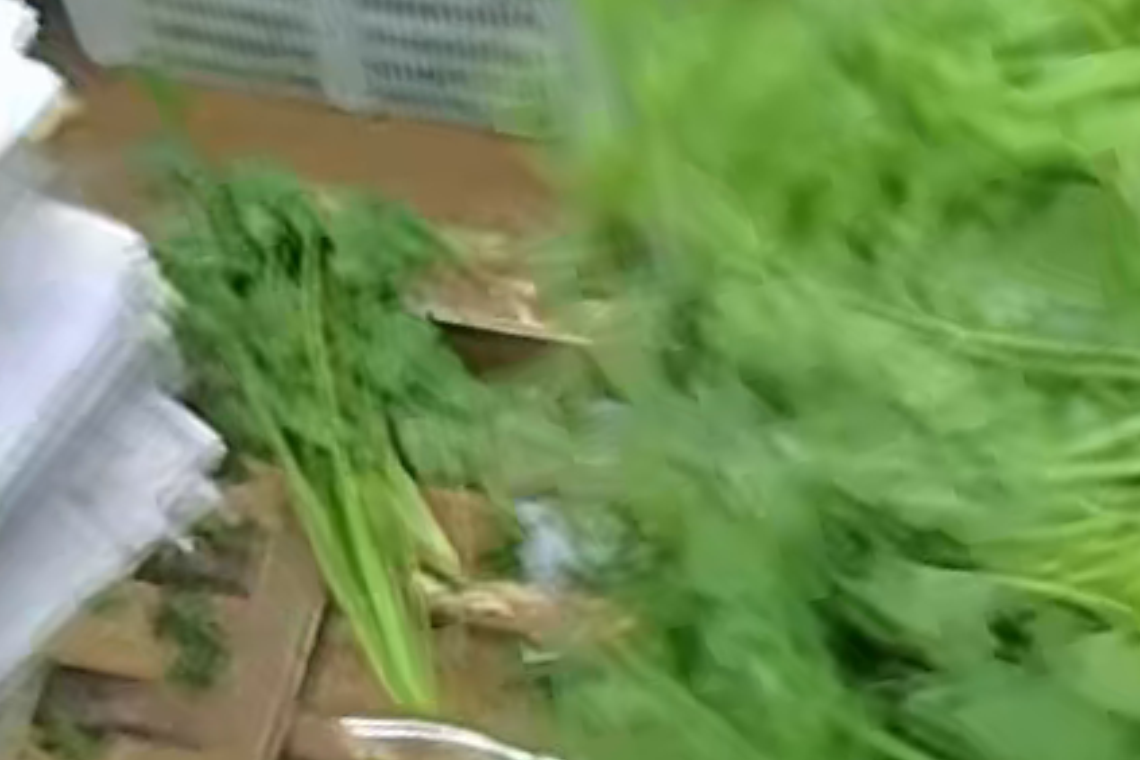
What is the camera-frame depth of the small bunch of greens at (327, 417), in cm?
62.2
